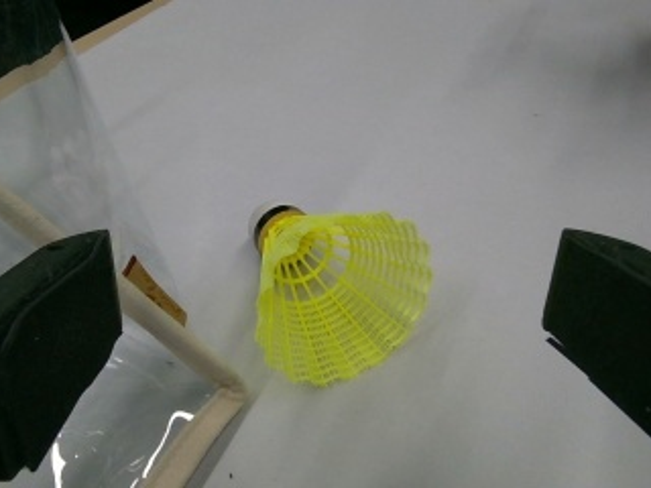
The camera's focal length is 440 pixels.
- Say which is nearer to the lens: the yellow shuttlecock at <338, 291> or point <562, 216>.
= yellow shuttlecock at <338, 291>
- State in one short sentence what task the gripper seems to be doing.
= The open gripper seems to be getting ready to pick up a shuttlecock.
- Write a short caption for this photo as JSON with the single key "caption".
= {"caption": "A yellow shuttlecock on a white surface beside a clear pouch with beige trim"}
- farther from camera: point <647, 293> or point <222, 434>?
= point <222, 434>
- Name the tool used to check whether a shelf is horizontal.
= A spirit level
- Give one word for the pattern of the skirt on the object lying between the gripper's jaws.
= Mesh
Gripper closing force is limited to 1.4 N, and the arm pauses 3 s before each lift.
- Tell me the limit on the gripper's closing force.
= 1.4 N
